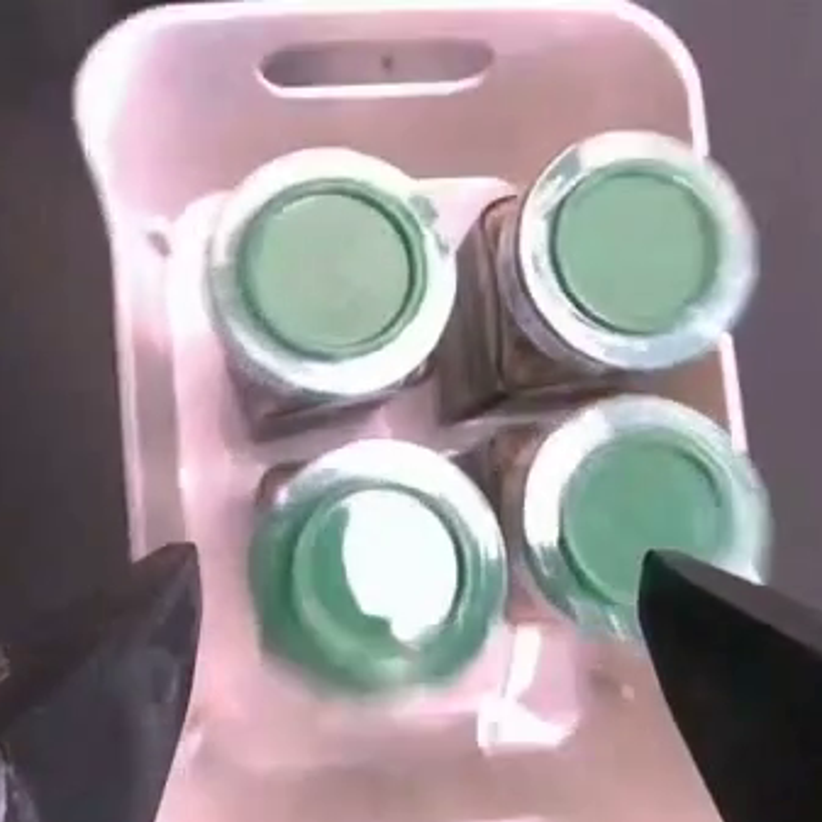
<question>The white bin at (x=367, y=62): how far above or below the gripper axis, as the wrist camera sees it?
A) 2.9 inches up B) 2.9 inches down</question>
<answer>A</answer>
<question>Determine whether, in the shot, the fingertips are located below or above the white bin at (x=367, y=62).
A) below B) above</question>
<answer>A</answer>
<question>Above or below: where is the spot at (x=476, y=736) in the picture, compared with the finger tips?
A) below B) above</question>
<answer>A</answer>
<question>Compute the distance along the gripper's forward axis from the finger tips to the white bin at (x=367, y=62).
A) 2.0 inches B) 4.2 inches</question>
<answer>B</answer>
